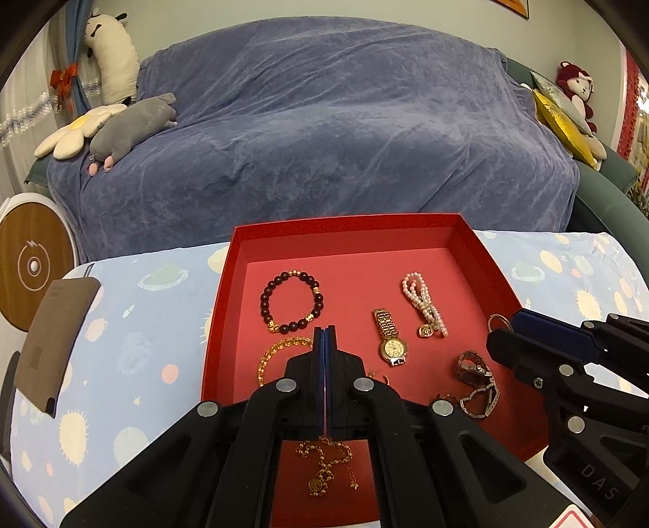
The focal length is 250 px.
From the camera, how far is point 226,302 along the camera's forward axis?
0.621 feet

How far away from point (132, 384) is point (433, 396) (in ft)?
0.864

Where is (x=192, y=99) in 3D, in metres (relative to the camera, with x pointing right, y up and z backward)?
(-0.623, 0.808, -0.839)

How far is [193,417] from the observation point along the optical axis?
0.058 m

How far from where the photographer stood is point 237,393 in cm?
16.9

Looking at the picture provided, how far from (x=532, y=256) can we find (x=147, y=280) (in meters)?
0.510

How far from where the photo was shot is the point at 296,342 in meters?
0.200

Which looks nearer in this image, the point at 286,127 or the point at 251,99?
the point at 286,127

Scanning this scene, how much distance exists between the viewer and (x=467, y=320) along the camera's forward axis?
0.208 m

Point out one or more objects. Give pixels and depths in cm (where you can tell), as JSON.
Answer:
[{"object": "planet-print tablecloth", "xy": [134, 349], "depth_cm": 18.9}, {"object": "blue cover", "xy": [325, 134], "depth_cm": 60.2}, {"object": "silver watch", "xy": [477, 382], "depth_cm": 15.7}, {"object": "dark bead bracelet", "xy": [292, 301]}, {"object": "pearl bracelet", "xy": [424, 309]}, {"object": "brown pouch", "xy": [53, 337]}]

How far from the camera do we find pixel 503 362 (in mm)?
93

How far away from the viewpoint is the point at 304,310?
0.729 ft

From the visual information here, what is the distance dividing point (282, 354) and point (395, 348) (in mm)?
91

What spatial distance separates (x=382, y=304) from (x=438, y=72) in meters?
1.197

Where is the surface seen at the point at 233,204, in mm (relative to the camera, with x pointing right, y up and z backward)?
(-265, 198, -669)

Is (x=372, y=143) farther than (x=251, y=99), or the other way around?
(x=251, y=99)

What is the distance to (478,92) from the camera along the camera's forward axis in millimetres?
790

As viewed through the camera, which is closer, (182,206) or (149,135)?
(182,206)
